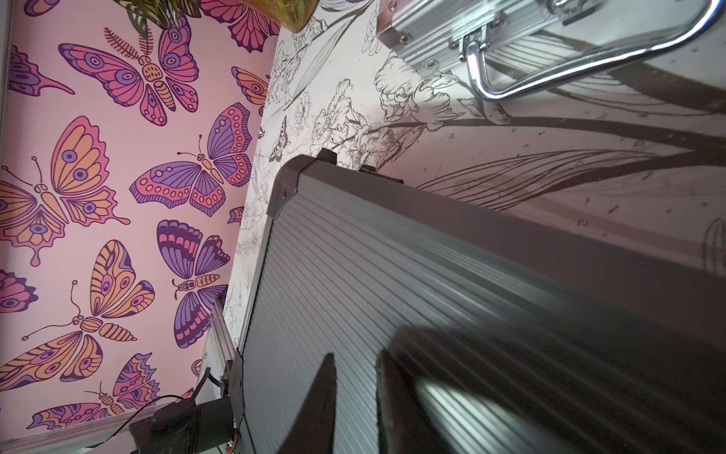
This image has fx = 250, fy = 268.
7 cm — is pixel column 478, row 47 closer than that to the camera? No
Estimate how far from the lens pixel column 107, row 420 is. 60.6 cm
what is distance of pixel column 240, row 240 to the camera 58.5 cm
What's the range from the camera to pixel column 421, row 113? 22.4 cm
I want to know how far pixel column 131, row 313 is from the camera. 59.2 cm
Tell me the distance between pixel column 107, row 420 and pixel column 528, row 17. 99.7 cm
